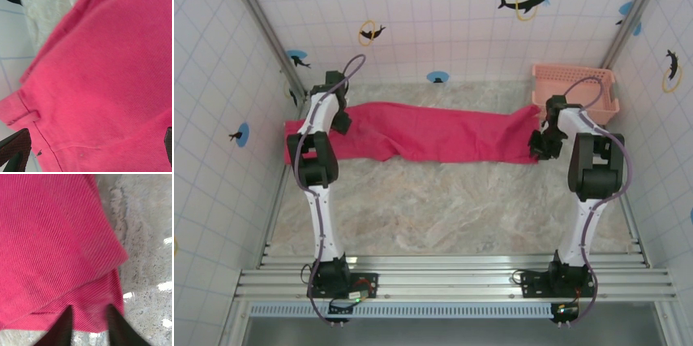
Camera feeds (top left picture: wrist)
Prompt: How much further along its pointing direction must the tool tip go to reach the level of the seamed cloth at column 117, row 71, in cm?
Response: 4.9 centimeters

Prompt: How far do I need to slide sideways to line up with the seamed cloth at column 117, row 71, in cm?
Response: right 1.8 centimeters

